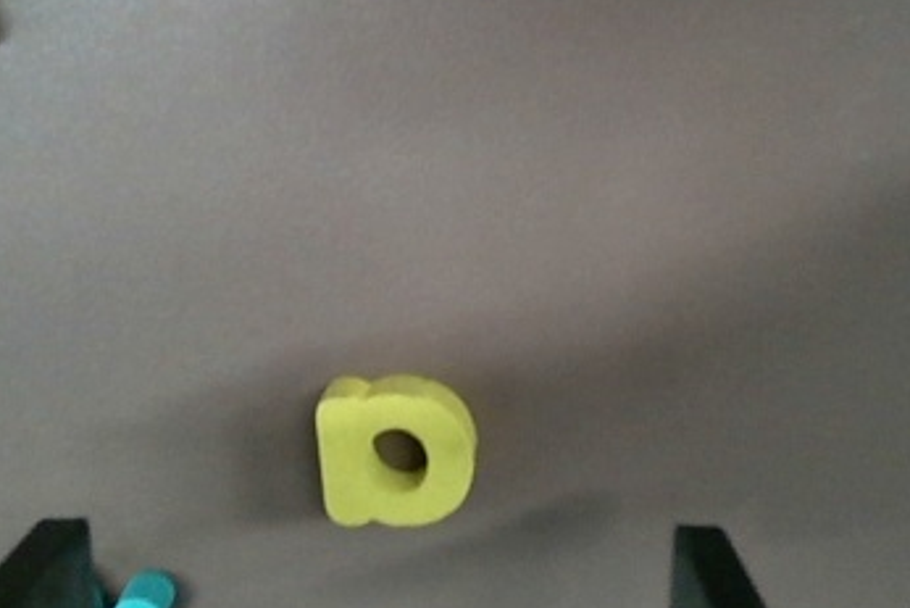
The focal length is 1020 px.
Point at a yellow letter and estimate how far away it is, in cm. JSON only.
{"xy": [361, 411], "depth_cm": 16.5}
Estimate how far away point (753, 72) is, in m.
0.15
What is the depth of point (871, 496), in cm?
17.0
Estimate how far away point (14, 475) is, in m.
0.18
